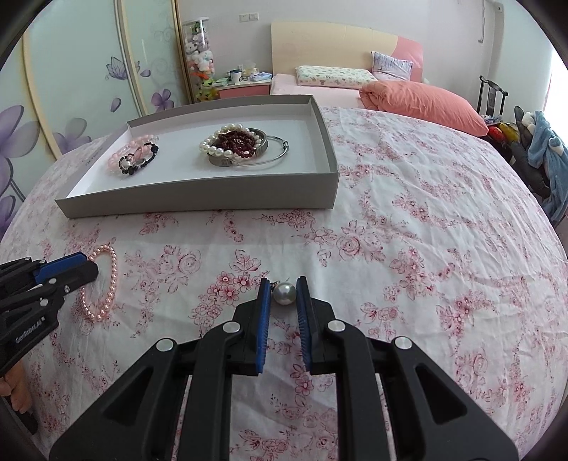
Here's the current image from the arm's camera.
**Question:** How far off is the pearl pendant at (284,293) from whoever took this picture? A rough figure will do.
**Answer:** 118mm

**Question:** I need the actual distance from the pearl pendant at (284,293) to pixel (287,390), not the on-screen one. A rough figure will do.
**Answer:** 55mm

**Question:** Give the depth of pixel (355,195) relative to the camera. A rough figure will do.
**Answer:** 179mm

**Question:** Pixel (287,390) — depth? A rough figure will do.
**Answer:** 91mm

**Question:** Along the viewing direction, how far away is pixel (233,367)? A rough figure will do.
**Answer:** 63mm

**Question:** Is pixel (397,202) less than 360mm away from where the picture was taken? (Y/N)
**Answer:** Y

